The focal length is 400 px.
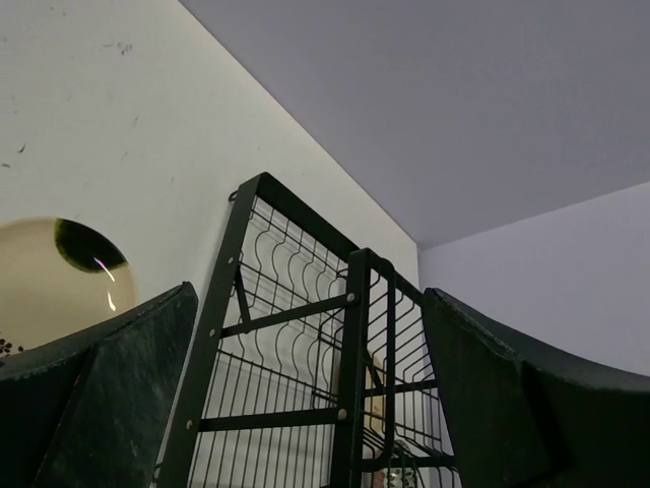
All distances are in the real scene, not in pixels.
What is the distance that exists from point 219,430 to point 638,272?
89.5 centimetres

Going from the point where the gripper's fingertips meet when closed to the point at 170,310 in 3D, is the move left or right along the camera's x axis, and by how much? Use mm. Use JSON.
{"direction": "left", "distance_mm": 43}

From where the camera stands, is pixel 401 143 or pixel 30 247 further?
pixel 401 143

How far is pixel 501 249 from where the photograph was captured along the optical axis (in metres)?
1.04

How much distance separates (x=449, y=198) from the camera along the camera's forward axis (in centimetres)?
99.5

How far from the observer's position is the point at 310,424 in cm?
30.5

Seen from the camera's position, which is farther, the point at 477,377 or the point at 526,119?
the point at 526,119

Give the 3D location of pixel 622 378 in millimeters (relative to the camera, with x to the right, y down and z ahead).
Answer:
(50, 22, 65)

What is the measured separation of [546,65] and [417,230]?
0.52 meters

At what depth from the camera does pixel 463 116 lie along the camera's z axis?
78.8 cm

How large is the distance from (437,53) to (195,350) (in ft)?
2.01

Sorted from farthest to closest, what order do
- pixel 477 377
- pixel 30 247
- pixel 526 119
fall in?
1. pixel 526 119
2. pixel 30 247
3. pixel 477 377

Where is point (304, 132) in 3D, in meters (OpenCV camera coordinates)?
(-0.041, -0.238, 0.832)

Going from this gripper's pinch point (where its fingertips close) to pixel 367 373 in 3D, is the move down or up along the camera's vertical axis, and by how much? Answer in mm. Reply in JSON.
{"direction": "down", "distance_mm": 92}

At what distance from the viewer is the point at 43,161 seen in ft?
1.32

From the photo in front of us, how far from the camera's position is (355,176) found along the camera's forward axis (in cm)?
94.9

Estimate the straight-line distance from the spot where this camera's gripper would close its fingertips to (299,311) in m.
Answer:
0.23

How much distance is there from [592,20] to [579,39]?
0.03 m

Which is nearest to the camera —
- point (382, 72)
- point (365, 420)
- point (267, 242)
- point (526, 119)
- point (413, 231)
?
point (365, 420)

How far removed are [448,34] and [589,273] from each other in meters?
0.61

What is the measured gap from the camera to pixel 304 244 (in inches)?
27.25

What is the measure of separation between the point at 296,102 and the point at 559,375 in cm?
78.8

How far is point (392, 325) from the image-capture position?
12.45 inches

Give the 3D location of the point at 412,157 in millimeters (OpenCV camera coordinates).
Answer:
(199, -200, 888)

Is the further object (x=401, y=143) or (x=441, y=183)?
(x=441, y=183)

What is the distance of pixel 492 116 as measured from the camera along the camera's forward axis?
781 mm

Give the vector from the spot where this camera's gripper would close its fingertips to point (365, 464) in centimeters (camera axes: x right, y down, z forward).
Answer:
(3.4, 13.1, 12.1)
